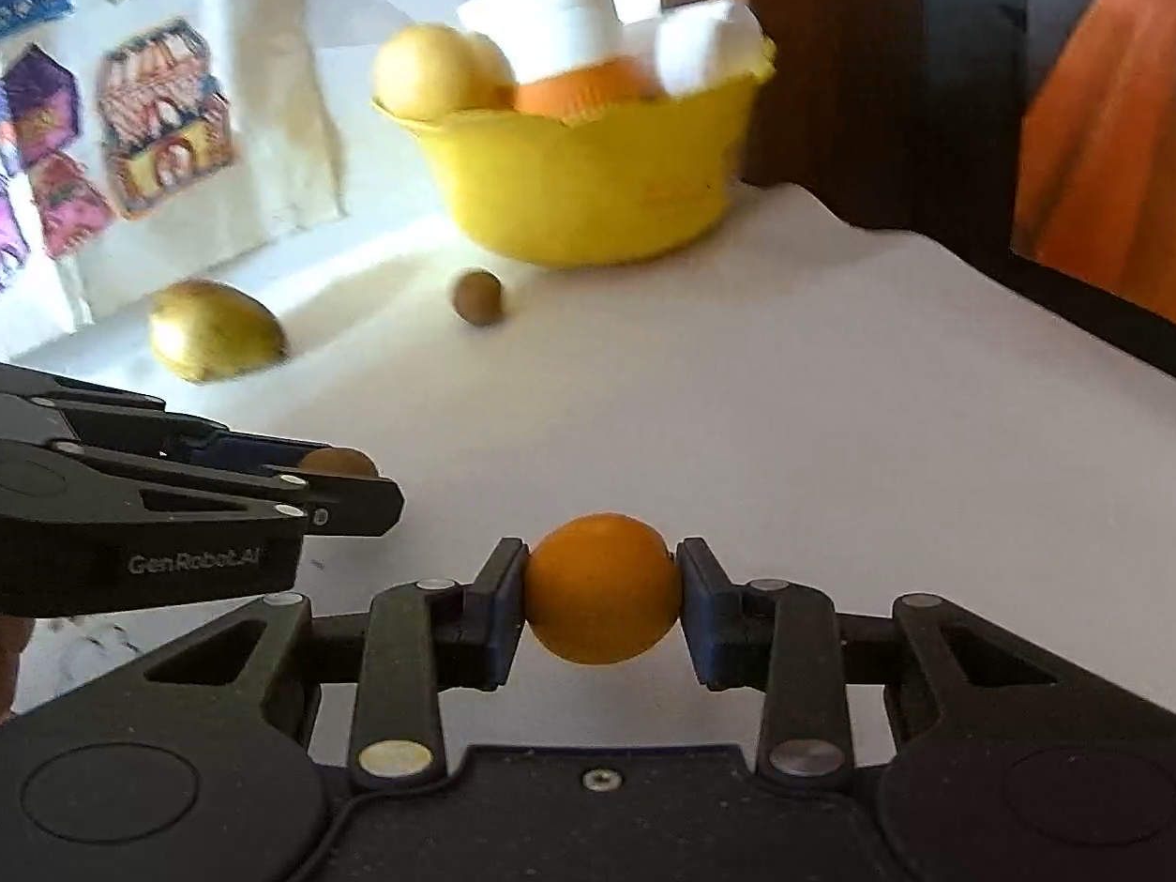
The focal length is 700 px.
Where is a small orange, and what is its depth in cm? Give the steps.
Location: (602, 590)
Opposite edges: (603, 514), (603, 663)
Span in pixels = 663 - 514 = 149 px
Real span ≈ 2.9 cm
Depth = focal length * real span / span in pixels = 700 * 2.9 / 149 = 13.6 cm
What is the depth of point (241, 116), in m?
0.359
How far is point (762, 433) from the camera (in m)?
0.253
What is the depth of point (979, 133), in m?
0.498
